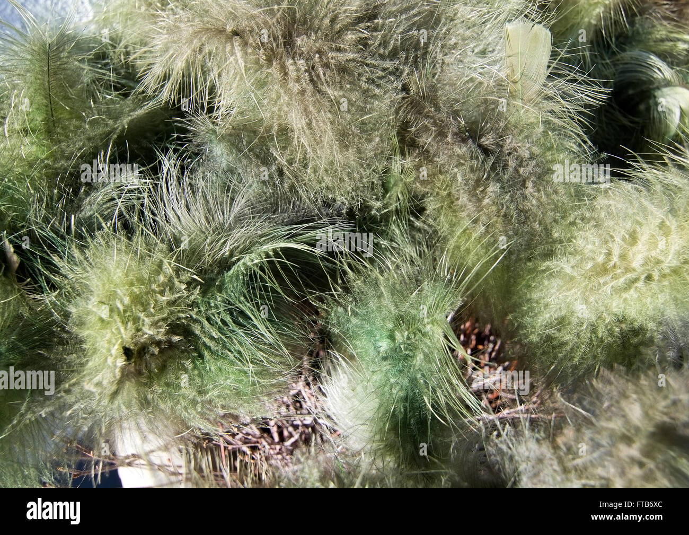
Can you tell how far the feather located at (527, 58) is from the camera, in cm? 17.4
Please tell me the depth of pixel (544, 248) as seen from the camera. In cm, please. 17.6
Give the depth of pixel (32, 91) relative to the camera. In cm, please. 17.3
